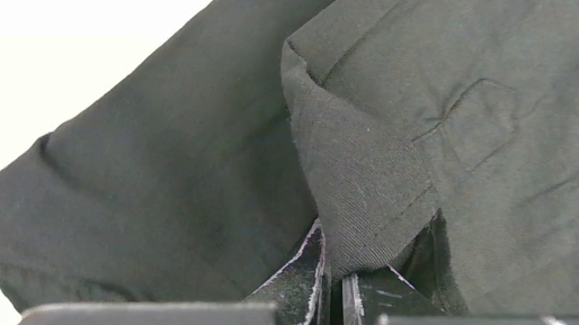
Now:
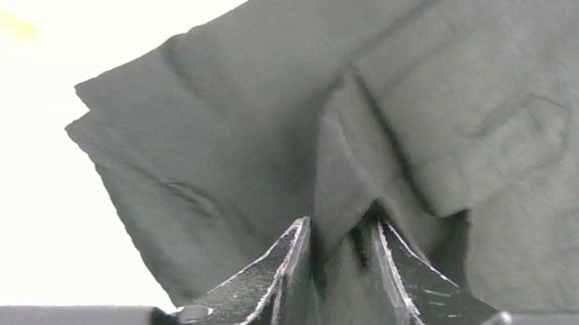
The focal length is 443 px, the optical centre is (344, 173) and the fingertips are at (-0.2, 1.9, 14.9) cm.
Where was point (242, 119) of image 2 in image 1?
[138, 204]
